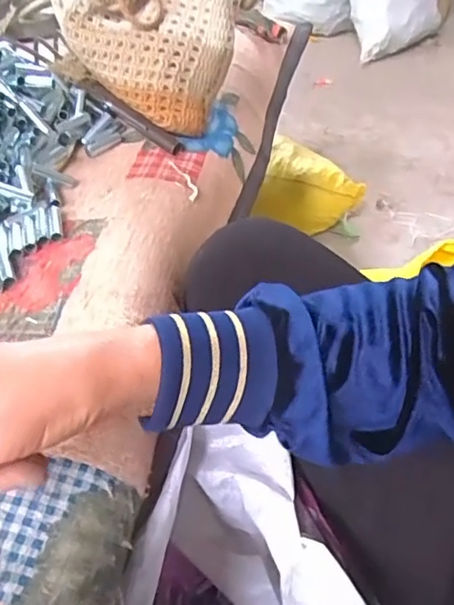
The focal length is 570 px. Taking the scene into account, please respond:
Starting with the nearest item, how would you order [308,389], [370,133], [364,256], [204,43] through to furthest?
[308,389], [204,43], [364,256], [370,133]

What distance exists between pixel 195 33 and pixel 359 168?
44.09 inches

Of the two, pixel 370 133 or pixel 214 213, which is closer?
pixel 214 213

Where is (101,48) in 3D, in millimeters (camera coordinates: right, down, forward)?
(-134, -272, 606)

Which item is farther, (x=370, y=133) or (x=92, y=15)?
(x=370, y=133)

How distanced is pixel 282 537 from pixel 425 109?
4.957ft

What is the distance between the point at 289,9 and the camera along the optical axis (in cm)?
203.2

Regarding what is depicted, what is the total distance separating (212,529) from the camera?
565 mm

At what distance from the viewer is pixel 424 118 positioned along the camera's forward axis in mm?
1623

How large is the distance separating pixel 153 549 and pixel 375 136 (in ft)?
4.789

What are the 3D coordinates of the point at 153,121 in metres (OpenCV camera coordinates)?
(-0.080, -0.197, 0.615)

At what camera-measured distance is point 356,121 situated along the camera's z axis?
176.5 cm

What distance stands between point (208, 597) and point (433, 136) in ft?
4.498

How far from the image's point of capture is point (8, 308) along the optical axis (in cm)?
45.3

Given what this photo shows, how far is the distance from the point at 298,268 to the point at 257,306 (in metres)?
0.145

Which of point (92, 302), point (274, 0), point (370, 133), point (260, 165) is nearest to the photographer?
point (92, 302)

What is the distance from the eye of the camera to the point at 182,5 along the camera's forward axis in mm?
592

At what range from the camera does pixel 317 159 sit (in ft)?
4.360

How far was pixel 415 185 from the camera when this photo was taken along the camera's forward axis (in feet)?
4.911

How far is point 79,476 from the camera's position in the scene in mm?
350

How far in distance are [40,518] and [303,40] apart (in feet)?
2.718

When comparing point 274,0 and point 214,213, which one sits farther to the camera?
point 274,0

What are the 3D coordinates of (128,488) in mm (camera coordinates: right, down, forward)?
(-64, 120, 367)
